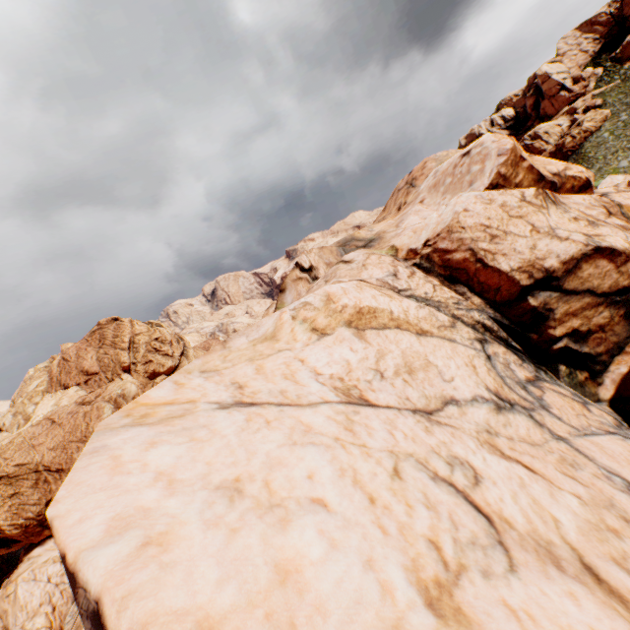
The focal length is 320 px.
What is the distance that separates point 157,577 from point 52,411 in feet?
196

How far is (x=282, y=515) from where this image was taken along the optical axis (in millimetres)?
3463

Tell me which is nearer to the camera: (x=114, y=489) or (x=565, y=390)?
(x=114, y=489)

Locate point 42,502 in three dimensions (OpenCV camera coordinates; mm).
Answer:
(-35859, 24705, 41500)

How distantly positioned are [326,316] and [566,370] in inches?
367

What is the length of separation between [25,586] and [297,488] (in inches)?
2231

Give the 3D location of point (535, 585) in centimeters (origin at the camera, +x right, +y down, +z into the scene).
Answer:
(262, 320, 373)

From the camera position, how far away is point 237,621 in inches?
97.2

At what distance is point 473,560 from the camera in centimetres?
377

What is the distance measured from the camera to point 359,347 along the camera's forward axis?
28.7ft

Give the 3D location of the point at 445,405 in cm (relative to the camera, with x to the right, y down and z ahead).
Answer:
(313, 216, 755)

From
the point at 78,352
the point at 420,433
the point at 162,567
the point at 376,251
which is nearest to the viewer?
the point at 162,567

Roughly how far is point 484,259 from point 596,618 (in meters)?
10.6

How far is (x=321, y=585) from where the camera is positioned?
2.93 metres

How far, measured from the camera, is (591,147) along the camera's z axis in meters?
49.1

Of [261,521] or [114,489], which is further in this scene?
[114,489]

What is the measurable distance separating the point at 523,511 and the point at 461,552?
74.1 inches

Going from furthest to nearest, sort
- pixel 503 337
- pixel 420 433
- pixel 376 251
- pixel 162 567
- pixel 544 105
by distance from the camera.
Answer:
pixel 544 105 > pixel 376 251 > pixel 503 337 > pixel 420 433 > pixel 162 567

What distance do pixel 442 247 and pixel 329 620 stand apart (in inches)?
491

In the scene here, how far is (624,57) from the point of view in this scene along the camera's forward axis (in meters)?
54.2

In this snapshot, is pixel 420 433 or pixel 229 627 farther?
pixel 420 433

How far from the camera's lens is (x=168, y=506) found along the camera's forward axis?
11.2ft

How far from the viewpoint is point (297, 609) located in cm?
268
